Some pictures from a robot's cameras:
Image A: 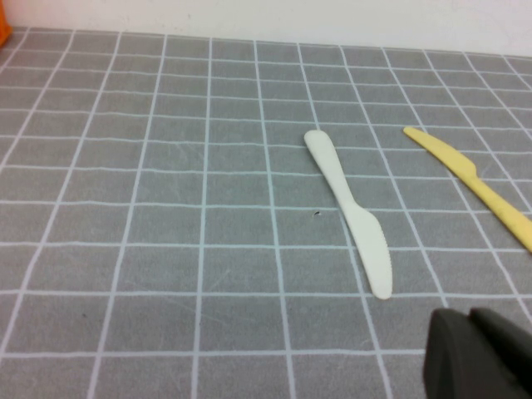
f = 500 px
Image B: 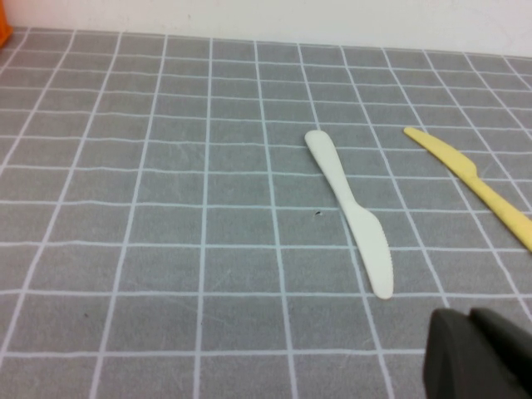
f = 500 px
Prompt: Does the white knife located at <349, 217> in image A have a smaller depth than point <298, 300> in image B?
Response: No.

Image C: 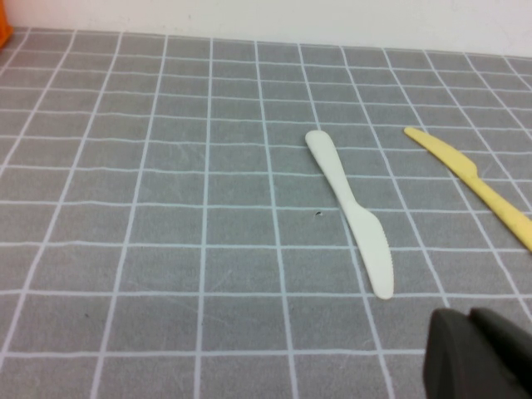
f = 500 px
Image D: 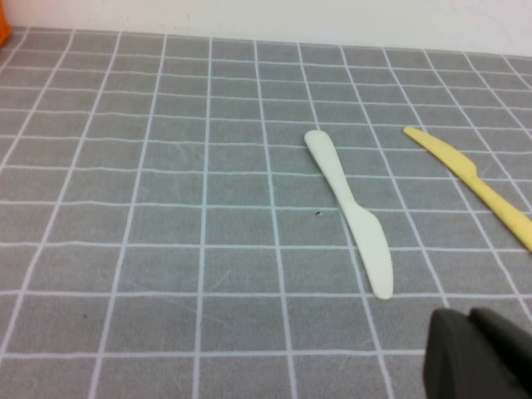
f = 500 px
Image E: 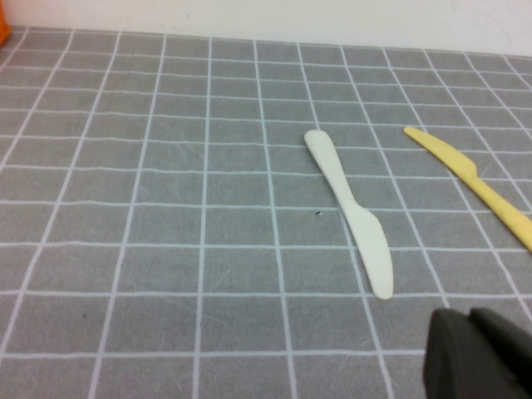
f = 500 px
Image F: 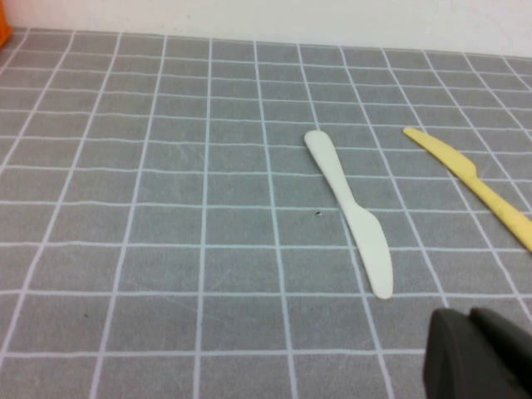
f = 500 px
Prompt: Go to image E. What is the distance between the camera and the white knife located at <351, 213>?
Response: 36.1 cm.

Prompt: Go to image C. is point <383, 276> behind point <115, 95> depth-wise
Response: No.

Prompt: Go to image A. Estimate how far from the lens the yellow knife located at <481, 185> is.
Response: 39.7 cm.

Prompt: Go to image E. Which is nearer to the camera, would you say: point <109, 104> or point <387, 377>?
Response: Point <387, 377>.

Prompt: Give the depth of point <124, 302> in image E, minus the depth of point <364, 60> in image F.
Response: -26.4 cm.

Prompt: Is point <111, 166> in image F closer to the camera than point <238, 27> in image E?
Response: Yes.

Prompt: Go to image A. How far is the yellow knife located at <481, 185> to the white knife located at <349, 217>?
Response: 11.7 cm.

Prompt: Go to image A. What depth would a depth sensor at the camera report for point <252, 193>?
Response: 37.1 cm.

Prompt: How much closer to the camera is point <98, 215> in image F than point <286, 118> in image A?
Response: 11.1 cm.

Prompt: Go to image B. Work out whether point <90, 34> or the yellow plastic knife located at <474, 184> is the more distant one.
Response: Point <90, 34>.

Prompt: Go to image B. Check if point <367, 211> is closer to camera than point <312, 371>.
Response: No.

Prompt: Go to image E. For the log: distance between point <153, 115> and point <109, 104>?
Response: 4.1 cm.

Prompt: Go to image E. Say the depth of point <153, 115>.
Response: 43.3 cm.

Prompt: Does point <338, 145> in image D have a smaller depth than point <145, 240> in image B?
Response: No.

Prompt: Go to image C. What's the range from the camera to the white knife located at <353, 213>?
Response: 36.2 cm.

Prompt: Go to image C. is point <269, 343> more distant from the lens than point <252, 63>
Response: No.

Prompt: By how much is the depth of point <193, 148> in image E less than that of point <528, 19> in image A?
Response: 16.2 cm.

